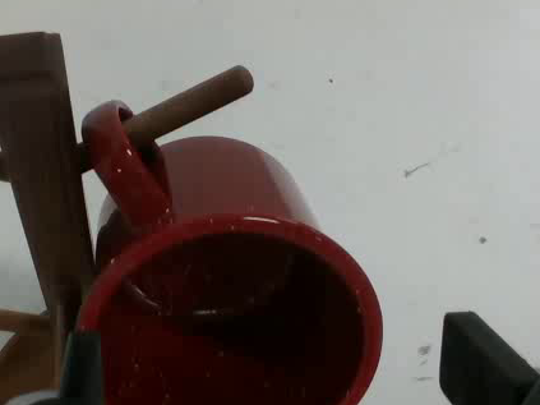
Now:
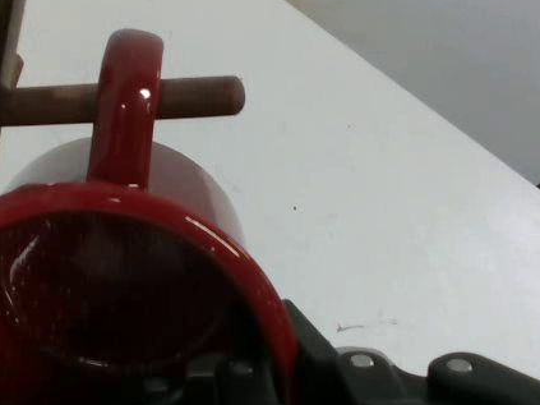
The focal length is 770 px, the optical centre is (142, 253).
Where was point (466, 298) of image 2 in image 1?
[520, 102]
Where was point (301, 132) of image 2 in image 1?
[315, 8]
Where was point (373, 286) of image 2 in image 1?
[428, 125]
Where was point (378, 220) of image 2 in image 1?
[414, 62]
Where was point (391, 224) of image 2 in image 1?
[427, 60]
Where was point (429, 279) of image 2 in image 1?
[479, 98]
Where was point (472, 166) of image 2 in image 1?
out of view
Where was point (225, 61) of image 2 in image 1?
out of view
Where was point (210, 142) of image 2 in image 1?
[234, 53]
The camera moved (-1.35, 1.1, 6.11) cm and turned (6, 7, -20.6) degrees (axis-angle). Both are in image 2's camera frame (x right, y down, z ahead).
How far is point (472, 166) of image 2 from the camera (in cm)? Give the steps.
In image 1: out of view, so can't triangulate
Depth: about 68.2 cm
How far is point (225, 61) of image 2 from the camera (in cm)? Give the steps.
In image 1: out of view, so can't triangulate
Depth: about 65.6 cm
